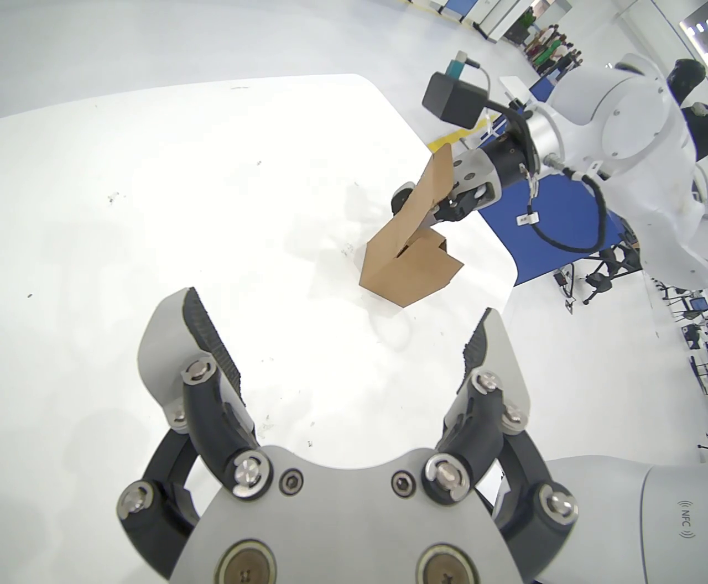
Prompt: Can you tell how far pixel (x=98, y=261) is from the camera?
1) 16 cm 2) 33 cm 3) 22 cm
Response: 3)

Prompt: Measure how far pixel (x=189, y=362) and pixel (x=494, y=200) are from each other.
1) 19 cm 2) 11 cm 3) 6 cm 4) 33 cm
Response: 4)

Prompt: Distance of pixel (x=494, y=200) from camera < 50 cm?
1) No 2) Yes
Response: 2)

Prompt: Depth estimate for pixel (x=593, y=417), please.
1) 74 cm 2) 125 cm 3) 213 cm
Response: 3)

Prompt: Can you measure pixel (x=593, y=417) to pixel (x=338, y=374)?
1) 38 cm 2) 75 cm 3) 297 cm 4) 149 cm
Response: 3)

Prompt: Work out how far pixel (x=338, y=374) is from the camera's viewpoint.
1) 30 cm 2) 18 cm
Response: 1)

Prompt: Taking 20 cm as the threshold, is pixel (x=189, y=362) beyond it from the camera?
1) No 2) Yes
Response: 1)

